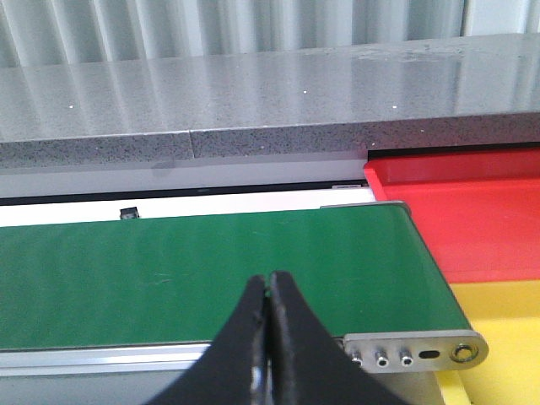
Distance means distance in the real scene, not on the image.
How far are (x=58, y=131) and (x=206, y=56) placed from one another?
1.610ft

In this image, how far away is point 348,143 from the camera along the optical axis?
1.687 feet

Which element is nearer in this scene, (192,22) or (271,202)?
(271,202)

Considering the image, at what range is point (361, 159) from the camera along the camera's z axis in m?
0.55

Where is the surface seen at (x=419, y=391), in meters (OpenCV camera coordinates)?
(0.092, 0.120, 0.253)

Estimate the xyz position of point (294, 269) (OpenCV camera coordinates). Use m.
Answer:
(0.020, 0.056, 0.302)

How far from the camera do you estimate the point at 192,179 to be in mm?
571

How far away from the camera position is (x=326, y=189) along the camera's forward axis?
558 mm

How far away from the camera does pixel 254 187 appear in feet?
1.89

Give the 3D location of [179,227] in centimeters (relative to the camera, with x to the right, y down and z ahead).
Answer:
(-7.7, 3.0, 36.5)

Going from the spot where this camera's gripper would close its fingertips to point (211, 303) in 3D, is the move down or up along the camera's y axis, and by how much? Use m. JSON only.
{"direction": "down", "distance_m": 0.042}

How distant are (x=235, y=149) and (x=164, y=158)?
9.3 centimetres

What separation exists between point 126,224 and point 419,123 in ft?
1.15

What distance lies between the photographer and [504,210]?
0.47 m

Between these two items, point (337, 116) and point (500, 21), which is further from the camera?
point (500, 21)

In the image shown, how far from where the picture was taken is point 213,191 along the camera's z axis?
22.70 inches

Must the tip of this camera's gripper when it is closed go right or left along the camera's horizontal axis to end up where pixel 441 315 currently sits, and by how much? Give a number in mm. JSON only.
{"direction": "right", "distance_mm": 101}

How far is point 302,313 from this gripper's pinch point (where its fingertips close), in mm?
28

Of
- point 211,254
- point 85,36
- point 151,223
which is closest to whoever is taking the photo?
point 211,254

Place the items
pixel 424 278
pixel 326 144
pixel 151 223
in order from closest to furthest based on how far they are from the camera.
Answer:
pixel 424 278
pixel 151 223
pixel 326 144

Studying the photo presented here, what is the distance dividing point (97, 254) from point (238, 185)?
0.862 feet

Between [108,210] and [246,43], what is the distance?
0.56 meters

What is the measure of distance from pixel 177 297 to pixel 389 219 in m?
0.18

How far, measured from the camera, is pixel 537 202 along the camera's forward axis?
19.00 inches

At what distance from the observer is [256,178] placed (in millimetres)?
570

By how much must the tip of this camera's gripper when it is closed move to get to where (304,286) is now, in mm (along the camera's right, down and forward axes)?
(22, 32, 168)
